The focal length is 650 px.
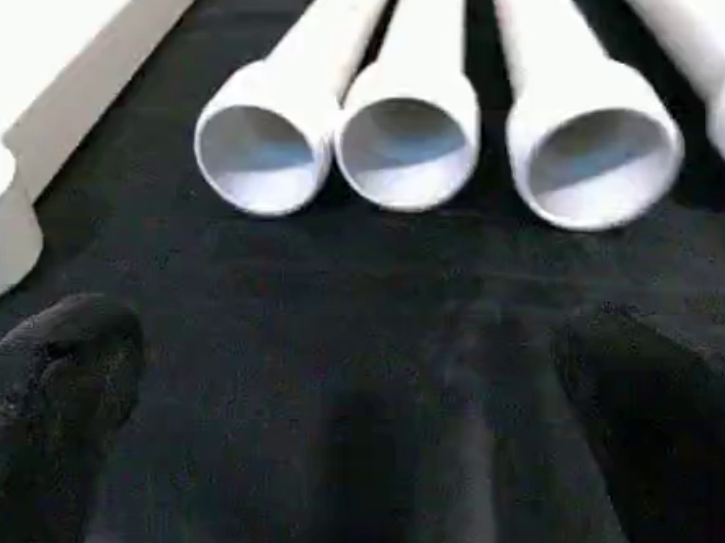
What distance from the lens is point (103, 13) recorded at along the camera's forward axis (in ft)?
1.031

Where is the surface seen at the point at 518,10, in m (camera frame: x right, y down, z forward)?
(0.072, -0.123, 0.307)

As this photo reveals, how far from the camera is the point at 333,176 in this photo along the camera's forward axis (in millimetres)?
269

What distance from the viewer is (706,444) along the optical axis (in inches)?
2.79

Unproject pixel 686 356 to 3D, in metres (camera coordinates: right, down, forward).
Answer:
(0.038, 0.010, 0.079)

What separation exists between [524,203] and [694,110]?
0.344 ft

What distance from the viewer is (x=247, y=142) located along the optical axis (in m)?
0.255

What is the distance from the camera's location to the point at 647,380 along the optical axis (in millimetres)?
81

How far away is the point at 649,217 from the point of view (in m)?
0.239

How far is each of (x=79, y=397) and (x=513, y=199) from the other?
204mm

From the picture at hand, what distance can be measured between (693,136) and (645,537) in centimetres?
23.8

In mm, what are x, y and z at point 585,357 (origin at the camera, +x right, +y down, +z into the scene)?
(32, 13, 96)

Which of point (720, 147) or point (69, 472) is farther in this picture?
point (720, 147)

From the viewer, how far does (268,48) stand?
1.213 feet

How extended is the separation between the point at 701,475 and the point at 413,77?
19.4 cm

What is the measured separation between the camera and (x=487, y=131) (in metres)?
0.290

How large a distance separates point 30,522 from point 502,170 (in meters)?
0.232

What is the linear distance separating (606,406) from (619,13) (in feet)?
1.138

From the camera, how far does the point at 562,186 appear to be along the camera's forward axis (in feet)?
0.803
